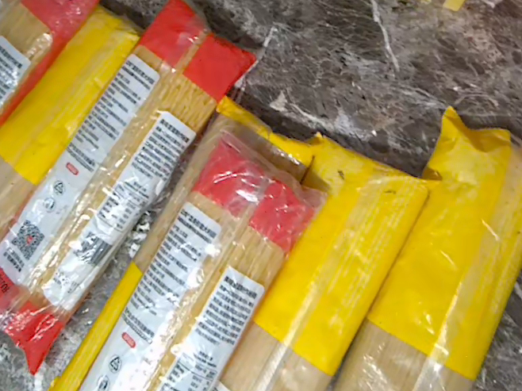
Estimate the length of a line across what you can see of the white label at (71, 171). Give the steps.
Real span ≈ 18.9 cm
Edges: (5, 273), (144, 62)
Apparent span = √((144 − 5)² + (273 − 62)²) = 253 px
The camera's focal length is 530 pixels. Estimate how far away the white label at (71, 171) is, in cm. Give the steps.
Distance from the camera = focal length × real span / apparent span = 530 × 18.9 / 253 = 39.6 cm
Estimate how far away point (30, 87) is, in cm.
44.0
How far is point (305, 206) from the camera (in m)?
0.381
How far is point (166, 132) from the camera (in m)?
0.414
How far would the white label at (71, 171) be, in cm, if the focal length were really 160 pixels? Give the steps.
Distance from the camera = focal length × real span / apparent span = 160 × 18.9 / 253 = 12.0 cm
